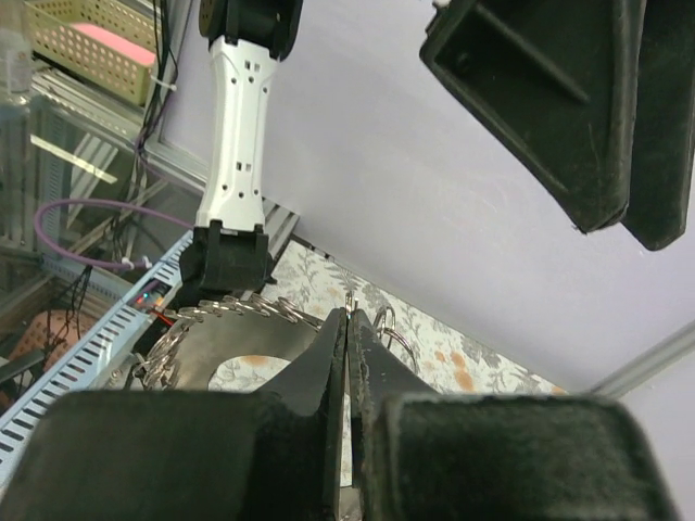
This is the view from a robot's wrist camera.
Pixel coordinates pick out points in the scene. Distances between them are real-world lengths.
dist the spot at (599, 78) to the spot at (606, 190): 32mm.
the spot at (305, 290) depth value: 670mm.
the spot at (588, 122) range from camera: 120mm.
